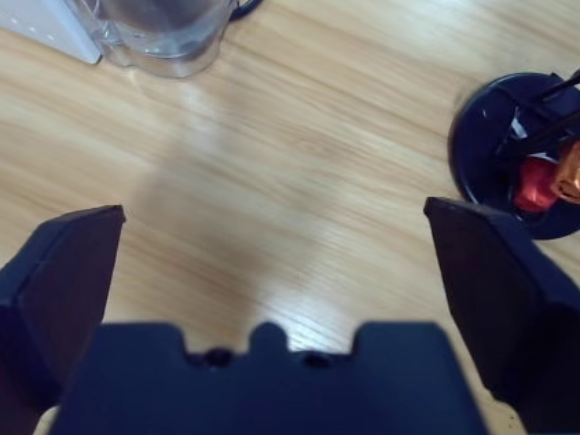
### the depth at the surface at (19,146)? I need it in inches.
9.8 inches, roughly.

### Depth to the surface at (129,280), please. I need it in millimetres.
It's roughly 246 millimetres from the lens.

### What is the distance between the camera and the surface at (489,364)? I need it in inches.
Roughly 3.5 inches from the viewpoint.

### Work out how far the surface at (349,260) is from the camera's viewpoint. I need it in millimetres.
Estimated at 263 millimetres.

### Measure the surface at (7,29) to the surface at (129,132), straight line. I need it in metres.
~0.107 metres

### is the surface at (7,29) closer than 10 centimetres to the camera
no

